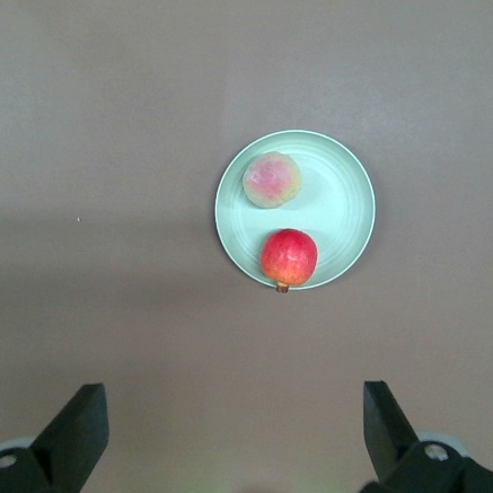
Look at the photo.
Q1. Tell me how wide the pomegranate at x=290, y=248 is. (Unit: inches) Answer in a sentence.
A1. The pomegranate at x=290, y=248 measures 3.1 in across.

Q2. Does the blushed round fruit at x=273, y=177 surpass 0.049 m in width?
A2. Yes.

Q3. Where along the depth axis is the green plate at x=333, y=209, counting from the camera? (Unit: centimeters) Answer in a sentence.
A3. The green plate at x=333, y=209 appears at a camera distance of 62.7 cm.

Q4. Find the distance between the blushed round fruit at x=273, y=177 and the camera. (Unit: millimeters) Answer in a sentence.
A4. The distance between the lens and the blushed round fruit at x=273, y=177 is 562 mm.

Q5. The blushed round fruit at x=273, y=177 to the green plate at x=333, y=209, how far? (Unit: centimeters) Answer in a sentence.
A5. Taking depth into account, the blushed round fruit at x=273, y=177 and the green plate at x=333, y=209 are 11.5 cm apart.

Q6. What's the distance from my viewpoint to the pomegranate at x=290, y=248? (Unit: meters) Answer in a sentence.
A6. Measured from the camera, the pomegranate at x=290, y=248 is 0.574 m away.

